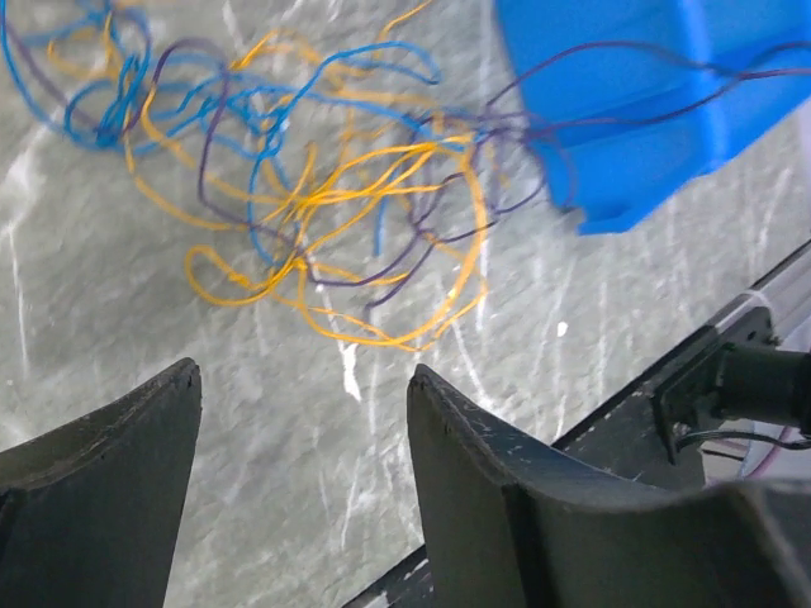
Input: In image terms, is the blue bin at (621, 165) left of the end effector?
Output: no
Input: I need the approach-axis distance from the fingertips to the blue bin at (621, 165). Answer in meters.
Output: roughly 0.187 meters
